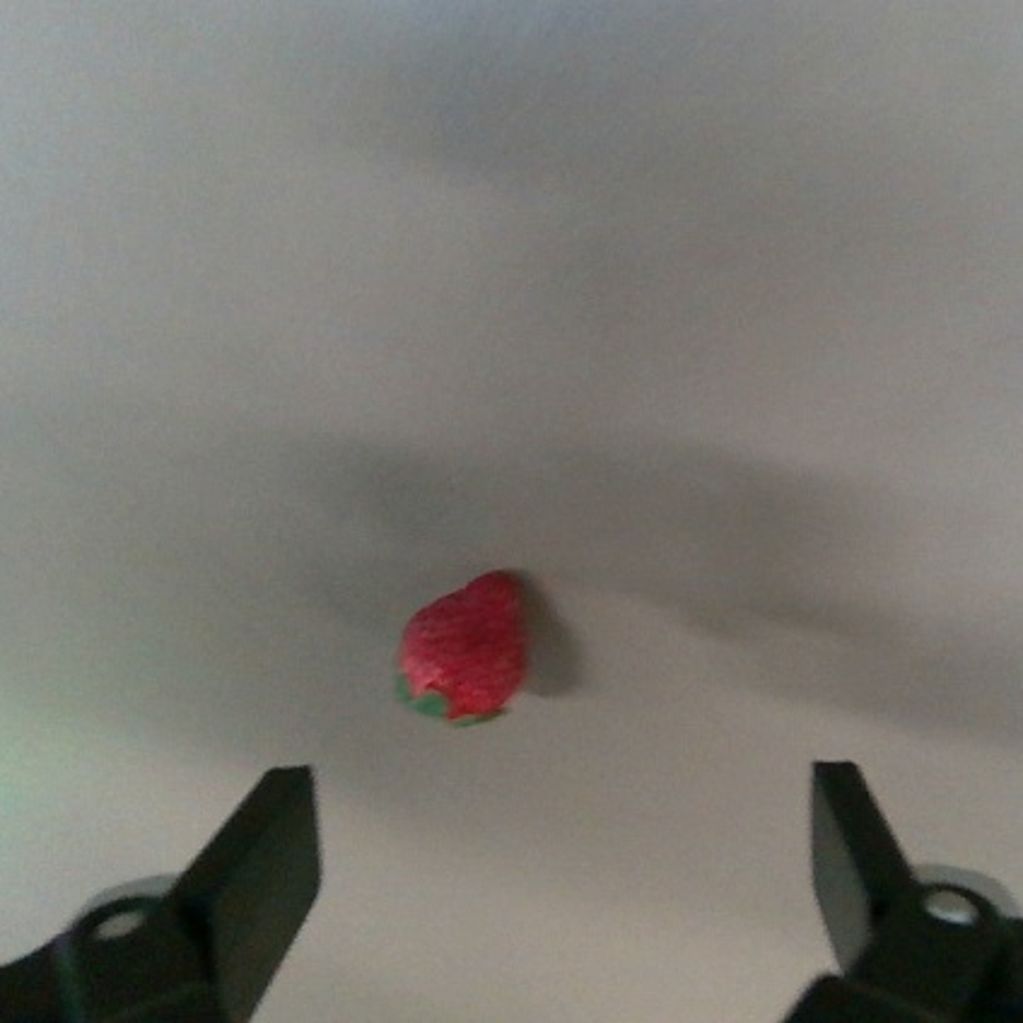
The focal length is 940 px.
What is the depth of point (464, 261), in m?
0.211
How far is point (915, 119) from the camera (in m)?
0.167
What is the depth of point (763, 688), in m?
0.228
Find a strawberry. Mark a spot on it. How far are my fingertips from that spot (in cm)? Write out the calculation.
Where the fingertips would meet: pixel (564, 787), depth ≈ 16.4 cm
Strawberry: pixel (466, 642), depth ≈ 22.9 cm
Forward = object depth - fingertip depth = 22.9 - 16.4 = 6.5 cm
Right of the fingertips ≈ -2.8 cm
Down from the fingertips ≈ -1.2 cm
Total distance = √(forward² + right² + down²) = √(6.5² + (-2.8)² + (-1.2)²) = 7.2 cm
